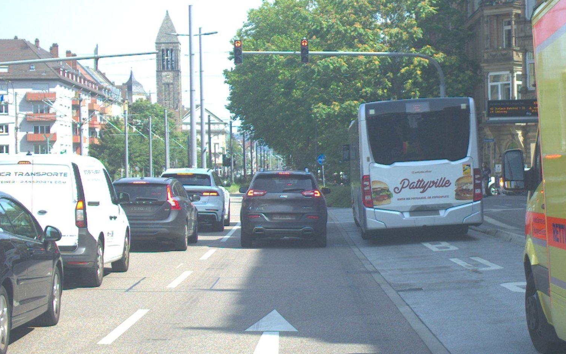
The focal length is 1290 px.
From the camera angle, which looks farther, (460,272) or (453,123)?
(453,123)

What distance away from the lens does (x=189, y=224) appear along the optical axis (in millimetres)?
25514

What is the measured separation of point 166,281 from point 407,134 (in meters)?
9.63

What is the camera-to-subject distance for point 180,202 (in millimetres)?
25422

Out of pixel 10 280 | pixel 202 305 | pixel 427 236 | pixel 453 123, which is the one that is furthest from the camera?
pixel 427 236

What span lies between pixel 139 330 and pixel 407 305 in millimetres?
3918

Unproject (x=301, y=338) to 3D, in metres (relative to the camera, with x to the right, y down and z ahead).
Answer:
(0.17, 1.51, 12.14)

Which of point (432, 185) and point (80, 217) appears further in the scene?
point (432, 185)

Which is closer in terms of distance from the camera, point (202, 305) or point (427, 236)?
point (202, 305)

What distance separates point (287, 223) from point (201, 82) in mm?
39427

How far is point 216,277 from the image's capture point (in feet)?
63.9

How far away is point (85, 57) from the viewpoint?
43999 mm

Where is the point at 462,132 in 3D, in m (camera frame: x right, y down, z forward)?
(3.73, -0.93, 26.87)

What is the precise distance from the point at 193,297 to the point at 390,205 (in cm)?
1122

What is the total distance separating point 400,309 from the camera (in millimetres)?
14783

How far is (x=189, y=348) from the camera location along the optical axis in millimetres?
11483

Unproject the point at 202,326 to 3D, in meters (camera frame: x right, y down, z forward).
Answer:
(-0.82, 1.51, 13.14)

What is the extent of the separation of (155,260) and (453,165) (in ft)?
23.9

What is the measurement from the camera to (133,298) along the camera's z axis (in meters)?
16.1

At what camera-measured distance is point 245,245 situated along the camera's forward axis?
91.8 feet

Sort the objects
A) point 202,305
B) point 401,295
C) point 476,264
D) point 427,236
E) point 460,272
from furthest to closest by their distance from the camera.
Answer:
point 427,236
point 476,264
point 460,272
point 401,295
point 202,305

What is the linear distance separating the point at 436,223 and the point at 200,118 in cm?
3967

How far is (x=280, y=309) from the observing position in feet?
48.6
